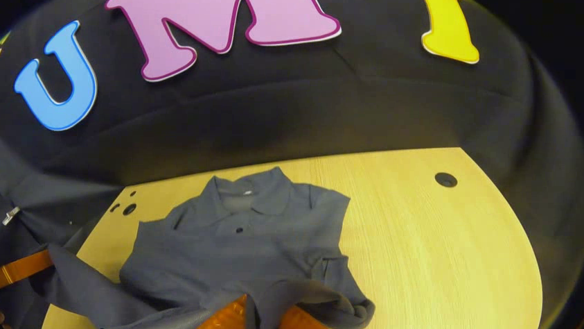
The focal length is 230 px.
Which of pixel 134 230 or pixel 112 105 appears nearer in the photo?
pixel 112 105

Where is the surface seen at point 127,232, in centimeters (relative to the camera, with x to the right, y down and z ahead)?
(-43.0, 18.8, 43.9)

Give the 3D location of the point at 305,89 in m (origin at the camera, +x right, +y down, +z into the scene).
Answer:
(0.030, -0.162, 0.399)

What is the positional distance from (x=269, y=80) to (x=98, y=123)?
1.428 ft

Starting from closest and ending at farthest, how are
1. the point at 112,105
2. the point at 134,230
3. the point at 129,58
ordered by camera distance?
the point at 129,58 → the point at 112,105 → the point at 134,230

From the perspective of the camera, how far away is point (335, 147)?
532 millimetres

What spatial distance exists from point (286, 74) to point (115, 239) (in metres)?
0.615

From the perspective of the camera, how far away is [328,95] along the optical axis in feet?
1.352

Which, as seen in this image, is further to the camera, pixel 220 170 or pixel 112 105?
pixel 220 170

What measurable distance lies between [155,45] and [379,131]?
0.501m

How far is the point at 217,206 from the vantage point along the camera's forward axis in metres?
0.452

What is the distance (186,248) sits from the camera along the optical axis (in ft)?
1.131

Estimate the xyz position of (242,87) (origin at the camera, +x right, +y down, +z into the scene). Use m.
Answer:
(-0.085, -0.166, 0.388)

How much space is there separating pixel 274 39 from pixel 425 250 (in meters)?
0.444

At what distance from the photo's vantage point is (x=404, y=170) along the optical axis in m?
0.466

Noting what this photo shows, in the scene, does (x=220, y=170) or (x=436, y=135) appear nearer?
(x=436, y=135)

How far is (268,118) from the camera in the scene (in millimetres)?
454

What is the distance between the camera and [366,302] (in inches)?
8.82

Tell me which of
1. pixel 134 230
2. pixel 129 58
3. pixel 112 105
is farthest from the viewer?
pixel 134 230

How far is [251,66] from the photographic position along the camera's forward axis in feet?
1.161

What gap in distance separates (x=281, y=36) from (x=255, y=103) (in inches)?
6.46

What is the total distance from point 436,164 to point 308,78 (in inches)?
14.44

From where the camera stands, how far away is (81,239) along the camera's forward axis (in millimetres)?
494
